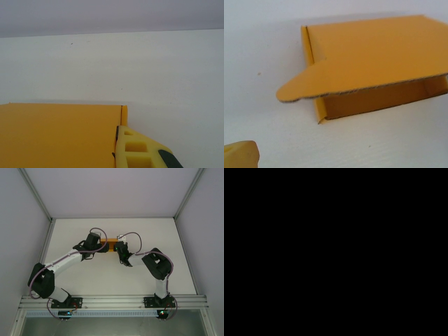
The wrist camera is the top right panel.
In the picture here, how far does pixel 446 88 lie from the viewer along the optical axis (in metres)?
0.239

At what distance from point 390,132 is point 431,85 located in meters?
0.081

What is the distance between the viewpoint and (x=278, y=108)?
22.8cm

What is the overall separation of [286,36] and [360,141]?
15.5 centimetres

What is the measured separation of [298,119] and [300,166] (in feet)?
0.161

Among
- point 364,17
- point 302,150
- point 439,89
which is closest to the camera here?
point 302,150

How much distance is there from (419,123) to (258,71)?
20.3cm

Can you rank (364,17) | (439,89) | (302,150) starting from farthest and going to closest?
1. (364,17)
2. (439,89)
3. (302,150)

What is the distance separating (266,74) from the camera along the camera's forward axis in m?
0.237

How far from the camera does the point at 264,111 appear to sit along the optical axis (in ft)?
0.739

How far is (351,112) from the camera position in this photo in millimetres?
234

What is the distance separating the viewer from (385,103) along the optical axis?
9.54 inches

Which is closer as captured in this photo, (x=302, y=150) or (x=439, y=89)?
(x=302, y=150)

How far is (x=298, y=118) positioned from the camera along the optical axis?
228 mm

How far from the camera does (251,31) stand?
24.9cm

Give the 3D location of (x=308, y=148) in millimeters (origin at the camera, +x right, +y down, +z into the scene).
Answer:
(-29, 69, 220)

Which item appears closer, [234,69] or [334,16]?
[234,69]

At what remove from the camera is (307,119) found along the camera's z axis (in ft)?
0.749

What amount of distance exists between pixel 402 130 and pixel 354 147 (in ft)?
0.207

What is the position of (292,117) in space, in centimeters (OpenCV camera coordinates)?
(-4.8, 3.7, 22.7)

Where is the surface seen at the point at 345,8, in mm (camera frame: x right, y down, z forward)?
(13, -105, 276)

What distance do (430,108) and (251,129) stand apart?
8.38 inches

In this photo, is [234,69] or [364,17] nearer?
[234,69]
